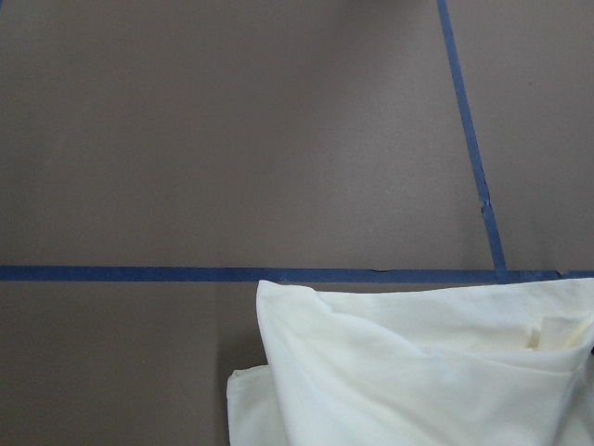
1. Find the depth of pixel (570,29).
44.3 cm
2. Pixel (248,421) vs pixel (521,22), which is nearer the lens?
pixel (248,421)
3. Would you say pixel (280,34) or pixel (307,305) is farther from the camera?
pixel (280,34)
